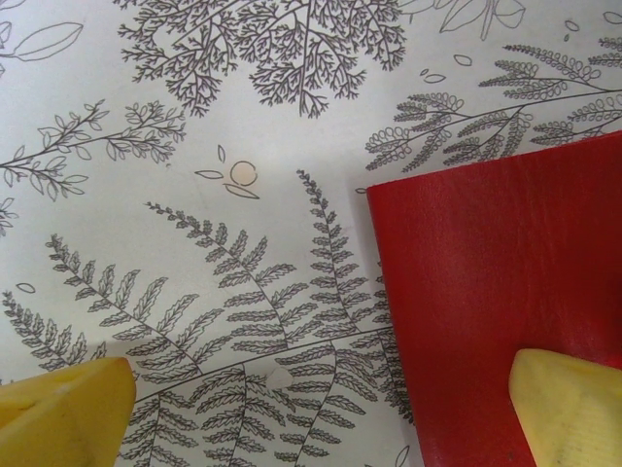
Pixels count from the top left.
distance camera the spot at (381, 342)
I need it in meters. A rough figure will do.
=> ~0.11 meters
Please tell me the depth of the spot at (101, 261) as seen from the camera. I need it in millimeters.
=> ~105 millimeters
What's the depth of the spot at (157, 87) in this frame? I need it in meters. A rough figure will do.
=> ~0.11 meters
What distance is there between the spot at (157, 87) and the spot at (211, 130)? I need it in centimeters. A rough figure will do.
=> ~2 centimeters
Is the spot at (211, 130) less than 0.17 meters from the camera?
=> Yes
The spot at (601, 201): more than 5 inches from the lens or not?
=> No
